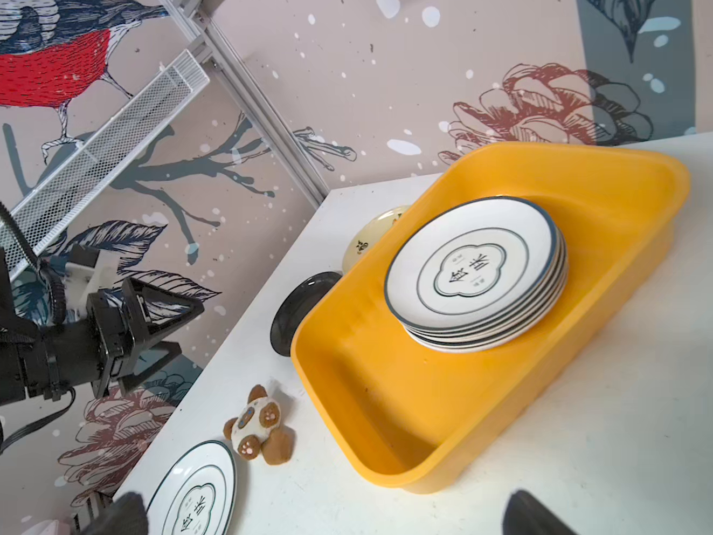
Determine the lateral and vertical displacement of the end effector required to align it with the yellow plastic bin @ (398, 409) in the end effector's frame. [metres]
0.080 metres right, then 0.181 metres down
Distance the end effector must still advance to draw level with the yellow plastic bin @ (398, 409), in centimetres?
23.2 centimetres
